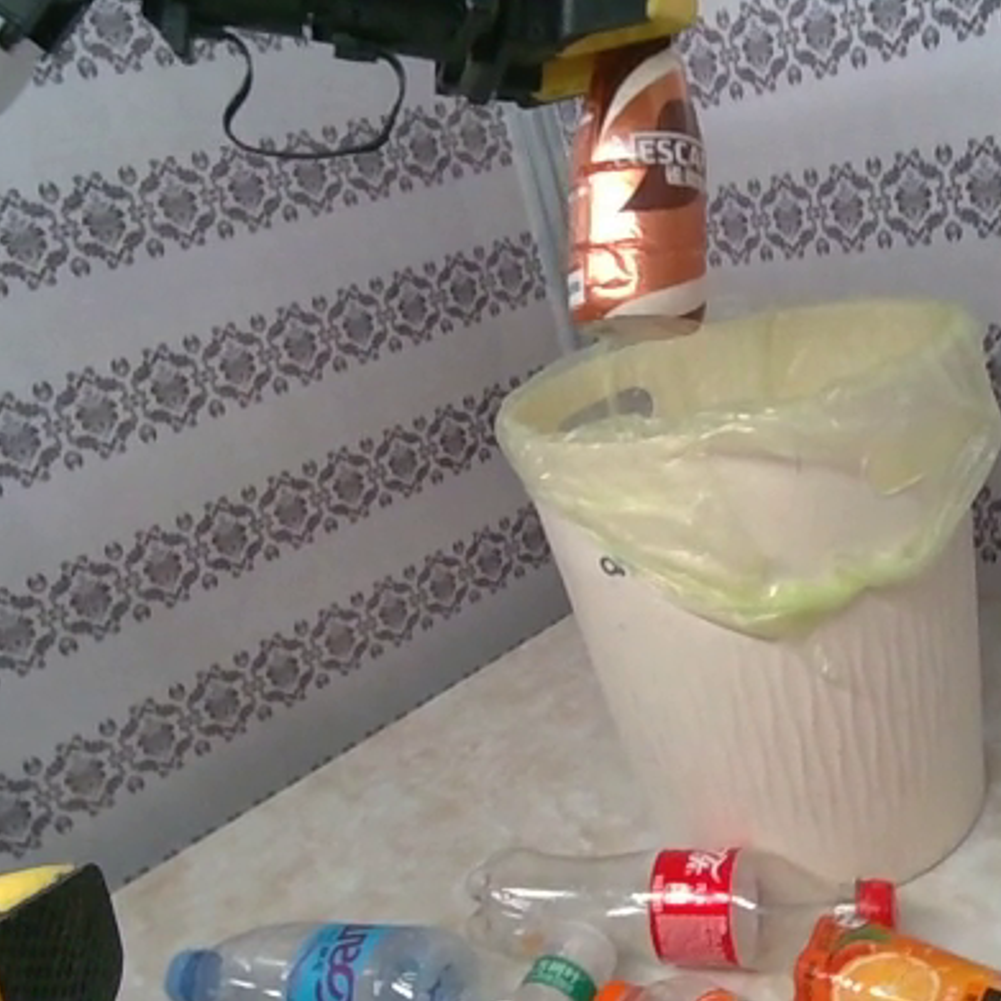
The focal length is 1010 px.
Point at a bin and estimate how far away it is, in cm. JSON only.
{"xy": [810, 651], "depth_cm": 49.9}
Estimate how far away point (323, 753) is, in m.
0.942
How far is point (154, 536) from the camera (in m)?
0.820
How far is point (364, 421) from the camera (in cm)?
93.0
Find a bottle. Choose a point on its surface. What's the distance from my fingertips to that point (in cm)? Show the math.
Where the fingertips would meet: at (611, 916), depth: about 9.3 cm
Bottle: at (636, 195), depth: about 40.1 cm
Ahead = object depth - fingertip depth = 40.1 - 9.3 = 30.8 cm
Right of the fingertips: about 1.2 cm
Down from the fingertips: about -17.1 cm
Total distance = sqrt(ahead^2 + right^2 + down^2) = sqrt(30.8^2 + 1.2^2 + (-17.1)^2) = 35.2 cm
